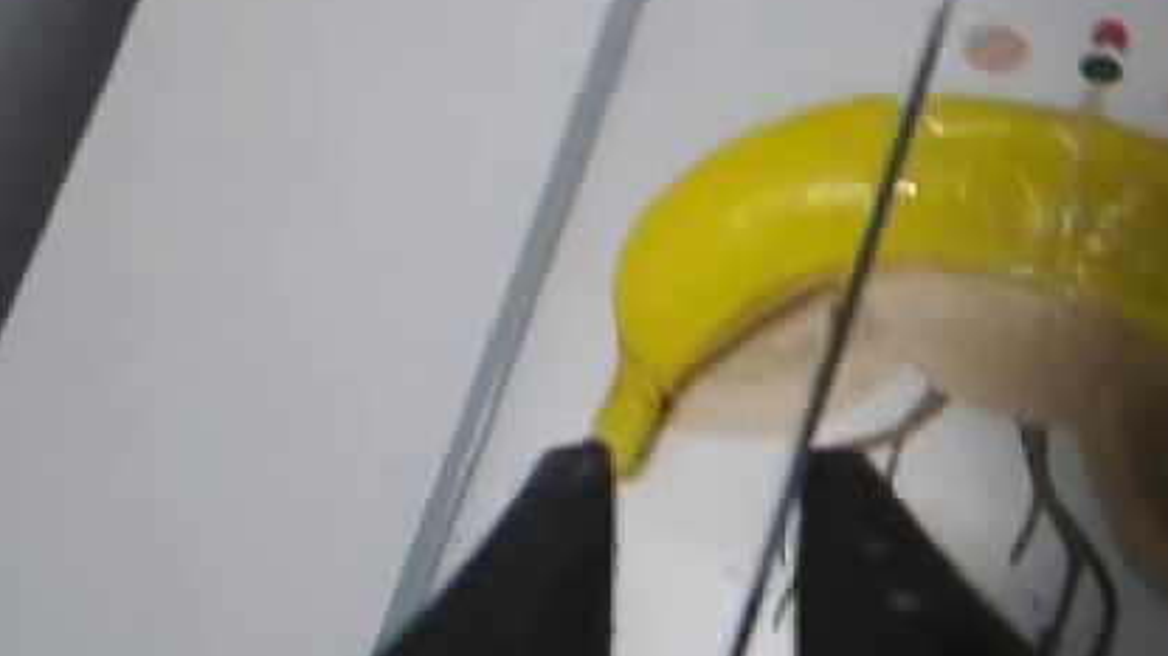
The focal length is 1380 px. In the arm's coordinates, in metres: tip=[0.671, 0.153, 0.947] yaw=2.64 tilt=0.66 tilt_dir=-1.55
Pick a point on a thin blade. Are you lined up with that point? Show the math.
Thin blade: at (896, 156)
Where the gripper would land if it went straight down: (999, 514)
Gap right in the picture: about -0.015 m
Gap up in the picture: about 0.071 m
Picture right, in the arm's axes = (cos(yaw), sin(yaw)) = (cos(2.64), sin(2.64)) = (-0.877, 0.481)
Picture up, in the arm's axes = (-sin(yaw), cos(yaw)) = (-0.481, -0.877)
Move = gap right * picture right + gap up * picture up = -0.015 * (-0.877, 0.481) + 0.071 * (-0.481, -0.877) = (-0.021, -0.069) m
New position = tip + move = (0.671, 0.153) + (-0.021, -0.069) = (0.650, 0.084) m
Length of the move = sqrt((-0.021)^2 + (-0.069)^2) = 0.072 m
Lined up (within 0.02 m)? 0.072 >= 0.02, so no
